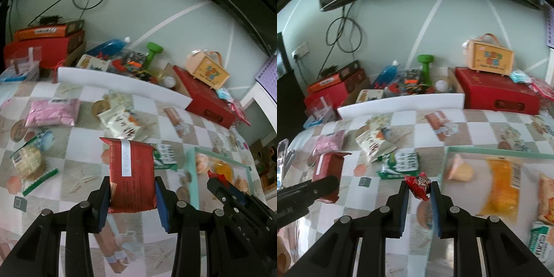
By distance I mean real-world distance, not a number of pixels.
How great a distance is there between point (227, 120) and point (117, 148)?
646 mm

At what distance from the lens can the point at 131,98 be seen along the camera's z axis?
1.039 ft

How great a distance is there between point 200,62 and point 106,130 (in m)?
0.527

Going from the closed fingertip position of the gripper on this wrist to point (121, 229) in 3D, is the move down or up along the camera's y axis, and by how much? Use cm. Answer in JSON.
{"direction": "down", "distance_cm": 8.7}

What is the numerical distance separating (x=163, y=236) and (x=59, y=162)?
0.208 metres

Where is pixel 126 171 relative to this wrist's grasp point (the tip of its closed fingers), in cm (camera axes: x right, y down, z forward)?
(-0.3, -1.5, -1.9)

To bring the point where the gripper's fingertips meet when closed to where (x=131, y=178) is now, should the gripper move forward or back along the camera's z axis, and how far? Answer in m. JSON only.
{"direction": "back", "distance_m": 0.021}

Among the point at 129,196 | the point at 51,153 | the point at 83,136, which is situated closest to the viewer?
the point at 129,196

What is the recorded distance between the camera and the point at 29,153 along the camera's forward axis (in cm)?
14.3

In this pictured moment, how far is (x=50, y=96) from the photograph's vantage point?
22.7 centimetres

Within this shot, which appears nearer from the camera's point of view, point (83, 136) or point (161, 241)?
point (161, 241)

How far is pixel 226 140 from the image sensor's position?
41.5cm

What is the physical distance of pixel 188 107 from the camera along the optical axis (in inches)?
18.36

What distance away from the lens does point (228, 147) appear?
0.394 metres

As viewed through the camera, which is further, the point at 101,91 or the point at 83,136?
the point at 101,91

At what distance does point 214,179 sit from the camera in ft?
0.484

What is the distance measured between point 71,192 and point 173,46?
67.4 cm

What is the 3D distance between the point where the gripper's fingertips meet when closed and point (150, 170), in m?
0.028

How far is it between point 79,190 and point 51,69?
1.429ft

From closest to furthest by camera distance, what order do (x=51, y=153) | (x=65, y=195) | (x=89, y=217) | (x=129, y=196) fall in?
(x=89, y=217) < (x=129, y=196) < (x=65, y=195) < (x=51, y=153)

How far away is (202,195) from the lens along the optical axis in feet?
0.787

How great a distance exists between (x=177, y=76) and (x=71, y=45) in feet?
1.405

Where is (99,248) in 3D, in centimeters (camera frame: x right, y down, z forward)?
(-5.3, 15.1, 12.7)

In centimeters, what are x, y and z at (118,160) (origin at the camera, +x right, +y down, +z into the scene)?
(-1.7, 1.9, 11.2)

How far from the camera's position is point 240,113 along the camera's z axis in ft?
1.841

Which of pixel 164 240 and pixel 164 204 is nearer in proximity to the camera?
pixel 164 204

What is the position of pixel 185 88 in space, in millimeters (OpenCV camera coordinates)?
(171, -183, 437)
